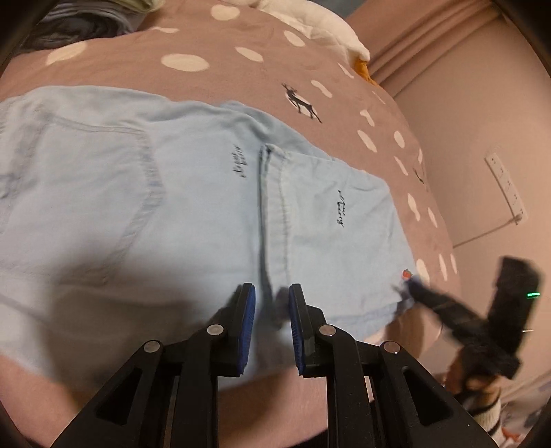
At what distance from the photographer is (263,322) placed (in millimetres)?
115

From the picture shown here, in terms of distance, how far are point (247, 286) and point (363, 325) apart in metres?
0.117

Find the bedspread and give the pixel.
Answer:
[224, 45]

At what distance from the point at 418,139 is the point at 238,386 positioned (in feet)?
5.053

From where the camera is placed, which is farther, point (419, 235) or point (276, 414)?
point (419, 235)

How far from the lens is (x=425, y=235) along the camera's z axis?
0.394 meters

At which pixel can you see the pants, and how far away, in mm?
(193,206), 114 mm

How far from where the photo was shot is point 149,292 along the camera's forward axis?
0.279ft

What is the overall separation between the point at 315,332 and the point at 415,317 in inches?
9.91

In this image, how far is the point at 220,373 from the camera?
0.062m

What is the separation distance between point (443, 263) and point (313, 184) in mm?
480

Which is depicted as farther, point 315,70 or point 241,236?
point 315,70

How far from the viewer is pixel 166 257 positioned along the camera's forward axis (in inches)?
3.73

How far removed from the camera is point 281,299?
0.125 m

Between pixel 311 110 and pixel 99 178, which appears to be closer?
pixel 99 178

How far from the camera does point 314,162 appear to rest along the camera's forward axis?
7.80 inches

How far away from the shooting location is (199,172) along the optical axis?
0.407 feet

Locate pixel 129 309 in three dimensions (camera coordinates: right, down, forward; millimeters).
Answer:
(-67, 34, 77)

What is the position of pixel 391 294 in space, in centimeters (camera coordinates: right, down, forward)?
(12.2, 6.3, 19.5)
